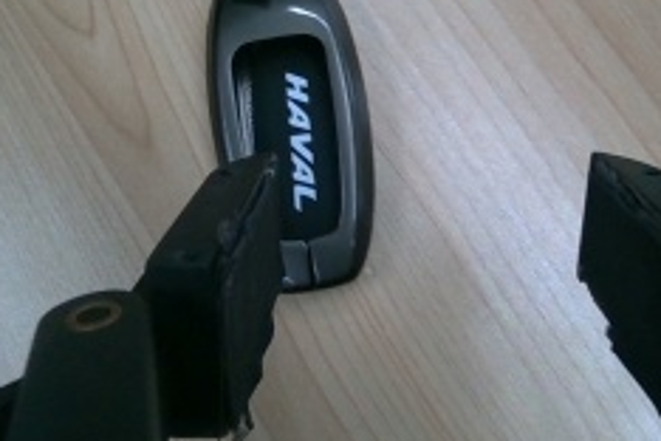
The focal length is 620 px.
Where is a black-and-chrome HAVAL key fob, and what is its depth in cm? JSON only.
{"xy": [283, 69], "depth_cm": 16.6}
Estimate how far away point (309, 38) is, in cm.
16.4
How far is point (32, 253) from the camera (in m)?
0.169
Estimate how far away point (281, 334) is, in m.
0.164
